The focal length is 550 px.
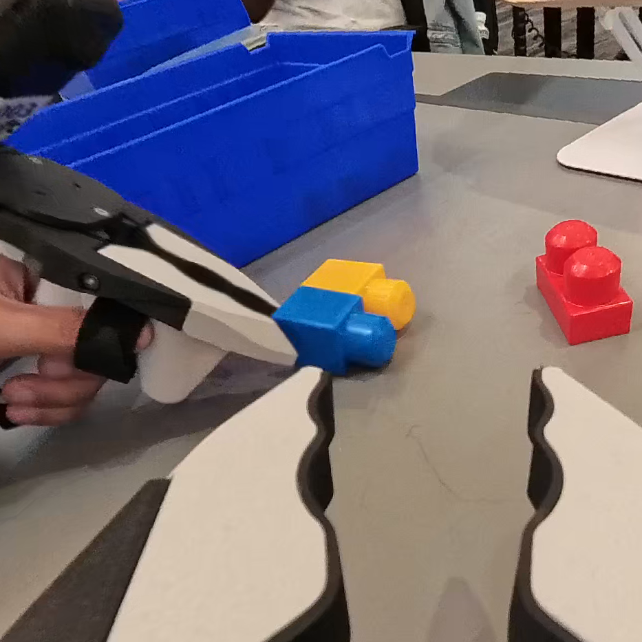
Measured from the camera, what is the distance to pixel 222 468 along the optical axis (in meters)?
0.096

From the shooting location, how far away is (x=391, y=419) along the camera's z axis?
25.8 centimetres

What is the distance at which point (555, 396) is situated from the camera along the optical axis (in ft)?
0.343

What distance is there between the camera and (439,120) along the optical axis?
617 mm

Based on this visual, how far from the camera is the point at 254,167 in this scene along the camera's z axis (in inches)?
16.39

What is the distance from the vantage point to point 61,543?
0.258m

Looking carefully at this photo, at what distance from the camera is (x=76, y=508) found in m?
0.273

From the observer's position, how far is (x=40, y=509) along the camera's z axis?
281 mm

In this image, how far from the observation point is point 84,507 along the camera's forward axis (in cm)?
27.3
